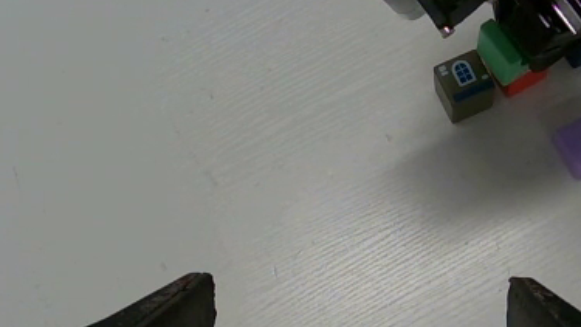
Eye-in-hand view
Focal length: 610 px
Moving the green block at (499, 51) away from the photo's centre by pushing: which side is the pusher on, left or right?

Left

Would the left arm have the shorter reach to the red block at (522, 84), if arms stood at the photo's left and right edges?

No

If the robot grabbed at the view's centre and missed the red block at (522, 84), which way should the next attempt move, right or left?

Right

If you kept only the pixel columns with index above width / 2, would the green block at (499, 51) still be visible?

Yes

